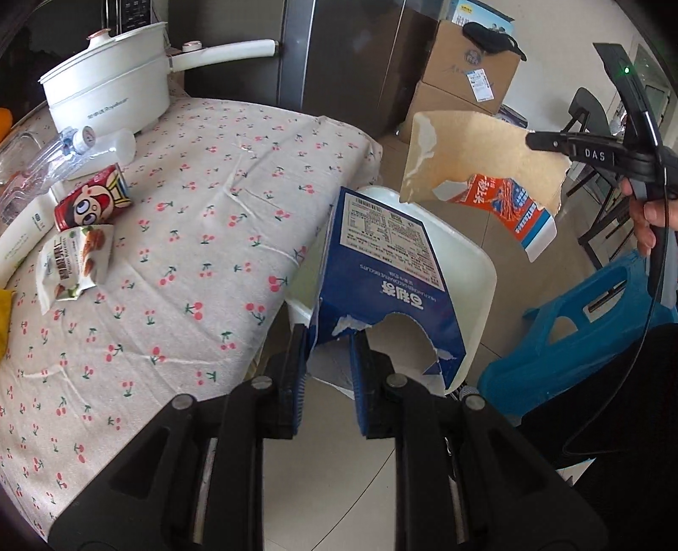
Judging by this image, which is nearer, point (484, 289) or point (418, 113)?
point (418, 113)

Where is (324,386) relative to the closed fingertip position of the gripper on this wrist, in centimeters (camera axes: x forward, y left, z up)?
(29.4, 0.6, -17.6)

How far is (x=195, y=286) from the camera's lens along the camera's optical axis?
0.571 feet

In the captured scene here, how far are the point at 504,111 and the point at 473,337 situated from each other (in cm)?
229.8

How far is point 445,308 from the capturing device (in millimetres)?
132

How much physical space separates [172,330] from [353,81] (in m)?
0.67

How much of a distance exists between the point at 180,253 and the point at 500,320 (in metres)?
0.70

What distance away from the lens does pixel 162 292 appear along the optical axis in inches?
6.58

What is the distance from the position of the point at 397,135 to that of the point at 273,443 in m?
1.16

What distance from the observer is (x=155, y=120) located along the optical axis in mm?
304

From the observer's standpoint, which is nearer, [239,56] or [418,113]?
[418,113]

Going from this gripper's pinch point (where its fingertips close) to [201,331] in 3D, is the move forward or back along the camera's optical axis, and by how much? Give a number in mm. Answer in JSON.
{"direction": "forward", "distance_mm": 25}

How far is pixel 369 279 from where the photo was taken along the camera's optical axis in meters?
0.13

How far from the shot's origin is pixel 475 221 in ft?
2.54

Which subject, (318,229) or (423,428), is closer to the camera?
(423,428)

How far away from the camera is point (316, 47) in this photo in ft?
1.19

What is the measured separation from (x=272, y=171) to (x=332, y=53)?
378 millimetres

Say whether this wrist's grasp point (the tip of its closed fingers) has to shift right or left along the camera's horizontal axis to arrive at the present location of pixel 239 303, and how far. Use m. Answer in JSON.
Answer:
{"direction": "left", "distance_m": 0.060}

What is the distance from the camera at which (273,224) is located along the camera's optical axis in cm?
21.4

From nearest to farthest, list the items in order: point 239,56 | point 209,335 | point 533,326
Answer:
point 209,335, point 239,56, point 533,326

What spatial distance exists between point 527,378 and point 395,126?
1094 millimetres

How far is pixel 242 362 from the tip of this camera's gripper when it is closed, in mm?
67

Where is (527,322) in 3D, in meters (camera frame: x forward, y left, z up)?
(0.567, -0.568, -0.159)

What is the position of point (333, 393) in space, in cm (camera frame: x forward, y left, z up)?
(41.9, -0.9, -22.3)

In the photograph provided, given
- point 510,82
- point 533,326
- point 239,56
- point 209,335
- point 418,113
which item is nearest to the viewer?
point 209,335

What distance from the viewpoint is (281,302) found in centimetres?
19.1

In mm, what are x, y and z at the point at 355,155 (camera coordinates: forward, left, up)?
(293, -33, 134)
